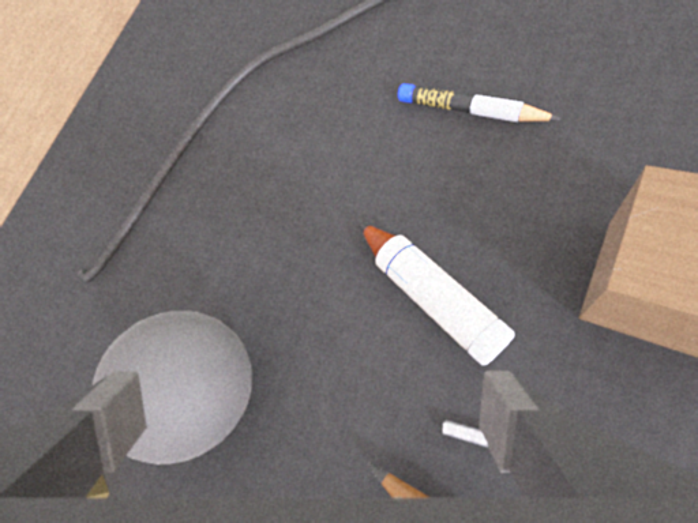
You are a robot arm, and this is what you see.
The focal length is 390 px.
1. Report the depth value at the ball located at column 183, row 382. Measure in cm.
The ball located at column 183, row 382 appears at a camera distance of 15.2 centimetres.
2. How should I move — left/right, up/down — so the gripper aims at the marker located at column 439, row 294, in cm?
The gripper is lined up with the marker located at column 439, row 294 once it moves 4.9 centimetres to the right and 0.7 centimetres up.
3. Given the gripper's current pointing direction, how far ahead of the fingertips is the cube located at column 650, row 263, in cm?
Along the gripper's pointing direction, the cube located at column 650, row 263 lies ahead of the fingertips by 2.5 centimetres.
